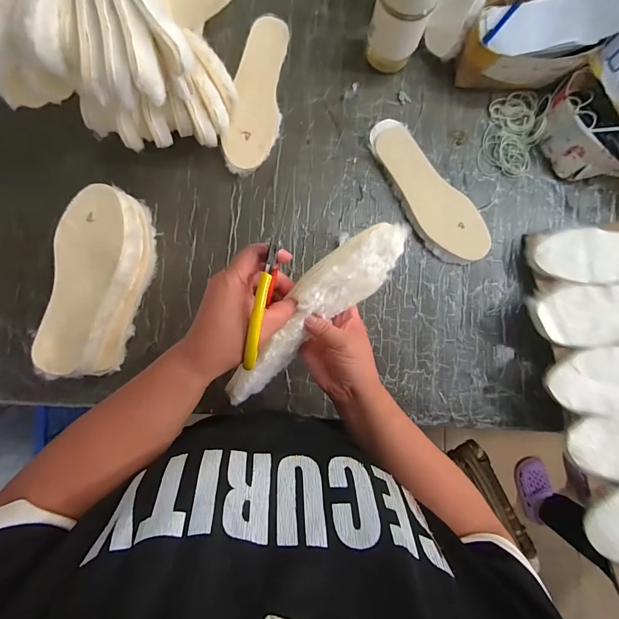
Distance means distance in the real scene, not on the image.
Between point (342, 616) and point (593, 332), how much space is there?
0.518m

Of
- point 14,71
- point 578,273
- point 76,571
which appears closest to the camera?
point 76,571

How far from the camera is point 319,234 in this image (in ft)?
1.883

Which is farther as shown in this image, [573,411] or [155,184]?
[155,184]

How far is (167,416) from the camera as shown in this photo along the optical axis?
0.306 metres

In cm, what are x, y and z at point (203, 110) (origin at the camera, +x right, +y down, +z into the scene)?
(-15.0, -28.1, 48.7)

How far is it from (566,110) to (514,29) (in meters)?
0.145

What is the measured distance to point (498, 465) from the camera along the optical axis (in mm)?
1330

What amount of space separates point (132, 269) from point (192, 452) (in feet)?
1.007

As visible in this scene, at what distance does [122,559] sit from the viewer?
21.2 centimetres

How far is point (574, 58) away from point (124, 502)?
31.01 inches

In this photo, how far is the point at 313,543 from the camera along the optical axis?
0.783 ft

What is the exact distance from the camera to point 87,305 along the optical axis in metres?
0.447

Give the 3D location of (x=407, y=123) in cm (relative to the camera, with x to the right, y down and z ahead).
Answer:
(16.2, -31.2, 58.5)

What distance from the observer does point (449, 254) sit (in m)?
0.570

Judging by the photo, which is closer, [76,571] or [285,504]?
[76,571]

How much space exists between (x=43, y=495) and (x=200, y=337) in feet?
0.578

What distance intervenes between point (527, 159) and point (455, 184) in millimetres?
133

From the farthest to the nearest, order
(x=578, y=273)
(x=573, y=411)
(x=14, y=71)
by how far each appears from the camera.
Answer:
(x=578, y=273), (x=573, y=411), (x=14, y=71)

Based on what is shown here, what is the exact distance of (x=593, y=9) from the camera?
1.676ft

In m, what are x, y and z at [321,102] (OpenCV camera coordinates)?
(0.020, -0.350, 0.585)

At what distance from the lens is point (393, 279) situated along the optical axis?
1.880 ft
